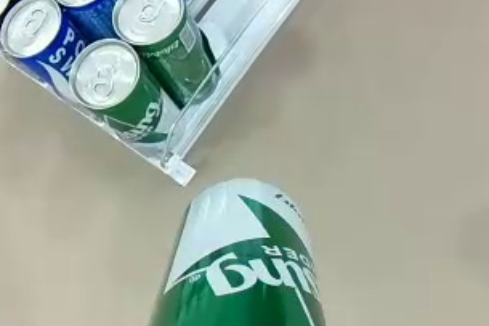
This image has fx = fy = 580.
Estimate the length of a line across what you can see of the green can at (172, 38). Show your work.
Physical span ~ 4.6 cm
Endpoints: (141, 55), (197, 26)
Apparent span = sqrt((197 - 141)**2 + (55 - 26)**2) = 63 px
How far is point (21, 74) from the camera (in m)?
0.56
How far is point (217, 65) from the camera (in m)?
0.48
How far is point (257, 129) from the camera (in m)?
0.50
